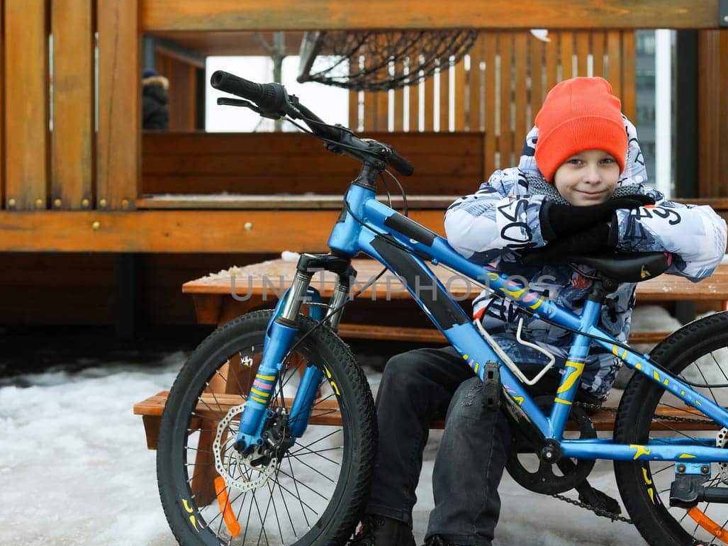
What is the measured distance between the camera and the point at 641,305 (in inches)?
275

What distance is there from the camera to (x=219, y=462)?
230 centimetres

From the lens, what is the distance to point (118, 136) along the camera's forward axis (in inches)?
159

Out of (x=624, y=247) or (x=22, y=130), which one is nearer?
(x=624, y=247)

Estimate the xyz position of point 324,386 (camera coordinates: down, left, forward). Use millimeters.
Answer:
(254, 89, 2291)

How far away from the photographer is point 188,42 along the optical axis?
11.2 meters

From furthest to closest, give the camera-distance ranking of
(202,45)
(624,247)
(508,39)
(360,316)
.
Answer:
(202,45) → (508,39) → (360,316) → (624,247)

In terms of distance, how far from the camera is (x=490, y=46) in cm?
958

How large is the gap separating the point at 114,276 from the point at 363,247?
419 centimetres

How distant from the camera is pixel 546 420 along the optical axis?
2.18 m

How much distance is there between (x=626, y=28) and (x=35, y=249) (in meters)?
2.48

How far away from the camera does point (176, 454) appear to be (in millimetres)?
2316

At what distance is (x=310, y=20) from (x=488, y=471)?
2.37 metres

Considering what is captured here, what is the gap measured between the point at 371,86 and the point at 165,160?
152cm

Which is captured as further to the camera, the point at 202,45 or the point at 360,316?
the point at 202,45

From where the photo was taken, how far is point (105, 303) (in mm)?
6301

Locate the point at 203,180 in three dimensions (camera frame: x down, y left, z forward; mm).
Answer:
(-640, 1107, 7110)

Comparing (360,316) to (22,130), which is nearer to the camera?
(22,130)

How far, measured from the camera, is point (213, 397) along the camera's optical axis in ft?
7.79

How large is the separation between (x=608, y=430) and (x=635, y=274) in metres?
0.42

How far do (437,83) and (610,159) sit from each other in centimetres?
808

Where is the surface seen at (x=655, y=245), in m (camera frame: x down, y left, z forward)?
(-0.06, -0.61, 2.13)

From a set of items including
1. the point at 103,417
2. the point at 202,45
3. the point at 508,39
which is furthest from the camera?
the point at 202,45
